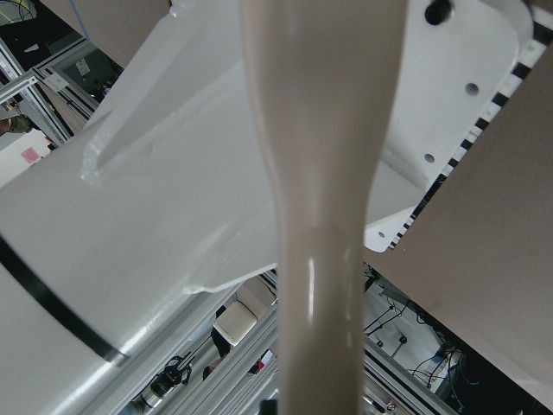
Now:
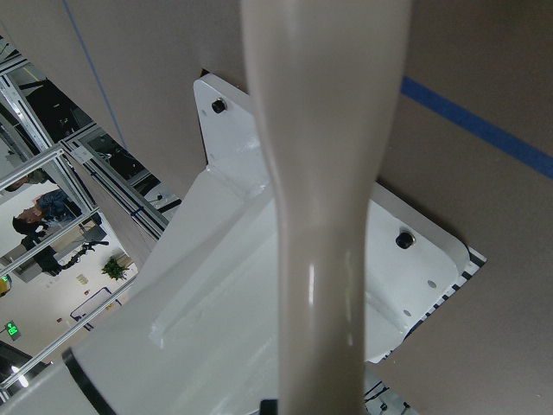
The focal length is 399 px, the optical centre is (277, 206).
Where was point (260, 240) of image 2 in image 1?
[232, 53]
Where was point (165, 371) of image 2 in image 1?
[103, 218]
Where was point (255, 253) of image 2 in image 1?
[226, 76]
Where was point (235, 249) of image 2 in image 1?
[193, 48]
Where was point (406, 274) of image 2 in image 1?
[434, 86]
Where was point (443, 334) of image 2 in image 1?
[474, 188]
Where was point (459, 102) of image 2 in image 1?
out of view
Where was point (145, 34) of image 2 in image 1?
out of view
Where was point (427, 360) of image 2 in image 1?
[447, 236]
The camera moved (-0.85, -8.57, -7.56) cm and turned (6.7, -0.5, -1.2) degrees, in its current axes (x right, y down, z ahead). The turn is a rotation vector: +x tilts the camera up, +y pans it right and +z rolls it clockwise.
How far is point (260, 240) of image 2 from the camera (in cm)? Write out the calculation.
In image 1: (232, 53)
Lens distortion: small
Corrected for the turn = (232, 53) rotated by (-6.7, 0.5, 1.2) degrees = (240, 104)
Disparity in y = 104 − 240 = -136 px
Pixels from centre = 104 − 206 = -102 px
Depth = (focal length × move down − pixels from centre × move ahead) / disparity = (399 × (-8.57) − (-102) × (-7.56)) / (-136) = (-3419.43 − 771.12) / (-136) = -4190.55 / (-136) = 30.8 cm
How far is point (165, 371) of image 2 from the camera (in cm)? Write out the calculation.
In image 1: (103, 218)
Lens distortion: small
Corrected for the turn = (103, 218) rotated by (-6.7, 0.5, 1.2) degrees = (105, 261)
Disparity in y = 261 − 371 = -110 px
Pixels from centre = 261 − 206 = 55 px
Depth = (focal length × move down − pixels from centre × move ahead) / disparity = (399 × (-8.57) − 55 × (-7.56)) / (-110) = (-3419.43 − (-415.8)) / (-110) = -3003.63 / (-110) = 27.3 cm
